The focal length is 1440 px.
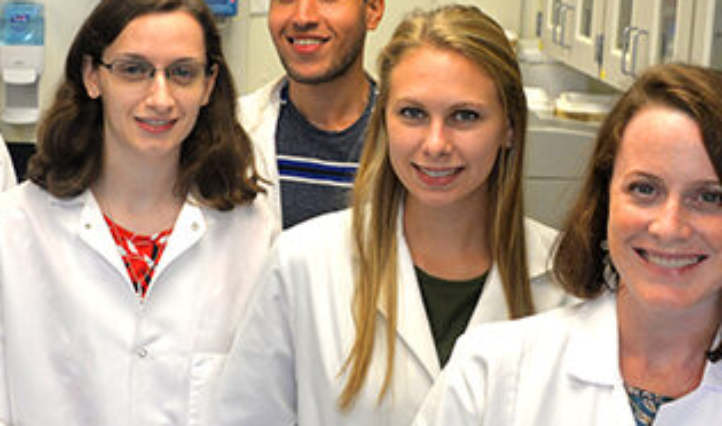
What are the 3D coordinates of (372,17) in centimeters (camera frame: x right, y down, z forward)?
(2, -33, 246)

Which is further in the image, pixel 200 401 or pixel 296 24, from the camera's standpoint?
pixel 296 24

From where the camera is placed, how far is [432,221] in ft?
5.68

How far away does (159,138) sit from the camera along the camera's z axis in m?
1.80

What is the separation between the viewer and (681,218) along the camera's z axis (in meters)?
1.34

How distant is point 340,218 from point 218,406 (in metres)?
0.28

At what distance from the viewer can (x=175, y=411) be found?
182cm

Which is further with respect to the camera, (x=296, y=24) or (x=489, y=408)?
(x=296, y=24)

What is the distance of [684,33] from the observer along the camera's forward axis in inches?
104

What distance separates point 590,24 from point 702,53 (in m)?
0.85

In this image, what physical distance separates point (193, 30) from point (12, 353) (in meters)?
0.47

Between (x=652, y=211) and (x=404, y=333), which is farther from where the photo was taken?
(x=404, y=333)

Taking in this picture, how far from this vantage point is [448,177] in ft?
5.41

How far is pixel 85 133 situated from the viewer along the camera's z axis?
6.16 ft

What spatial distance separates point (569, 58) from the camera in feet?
11.6

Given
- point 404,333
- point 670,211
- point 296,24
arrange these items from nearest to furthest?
point 670,211 < point 404,333 < point 296,24

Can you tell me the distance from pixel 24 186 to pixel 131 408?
12.8 inches

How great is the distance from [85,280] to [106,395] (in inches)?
5.8

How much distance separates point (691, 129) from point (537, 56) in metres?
2.53

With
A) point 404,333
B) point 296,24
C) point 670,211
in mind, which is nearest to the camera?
point 670,211

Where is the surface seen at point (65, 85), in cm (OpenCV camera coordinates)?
(-39, -17, 190)

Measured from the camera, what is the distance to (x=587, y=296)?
1485 millimetres

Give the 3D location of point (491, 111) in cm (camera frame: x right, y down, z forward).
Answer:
(15, -12, 167)
